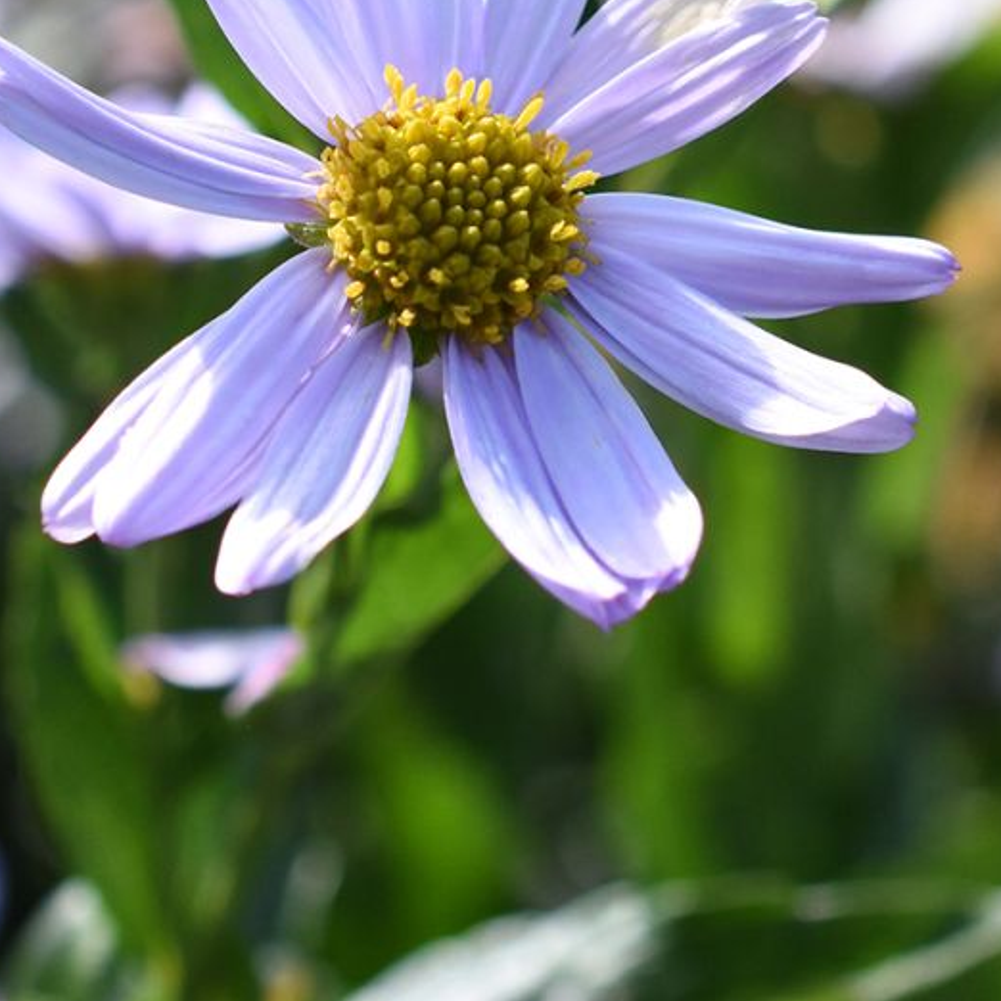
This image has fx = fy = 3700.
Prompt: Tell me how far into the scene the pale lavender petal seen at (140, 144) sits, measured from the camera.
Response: 5.5 in from the camera.

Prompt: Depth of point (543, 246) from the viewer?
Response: About 5.8 in.

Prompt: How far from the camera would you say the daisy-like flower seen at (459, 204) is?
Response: Approximately 5.6 in.

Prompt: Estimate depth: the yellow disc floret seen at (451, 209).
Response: Depth: 5.6 in.

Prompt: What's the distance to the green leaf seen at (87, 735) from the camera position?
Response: About 6.5 in.

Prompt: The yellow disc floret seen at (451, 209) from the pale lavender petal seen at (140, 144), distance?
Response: I get 0.5 in.

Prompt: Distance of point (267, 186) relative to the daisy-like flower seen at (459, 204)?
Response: About 0.3 in, straight-line.

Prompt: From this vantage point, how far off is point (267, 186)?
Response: 5.7 in, roughly.

